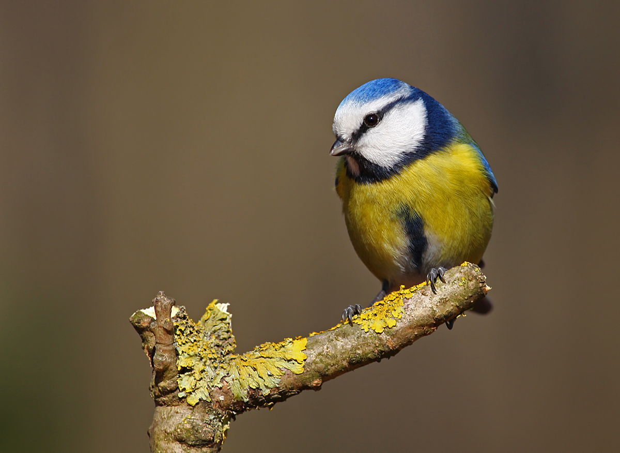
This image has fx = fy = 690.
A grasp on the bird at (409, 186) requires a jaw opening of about 0.05 meters.
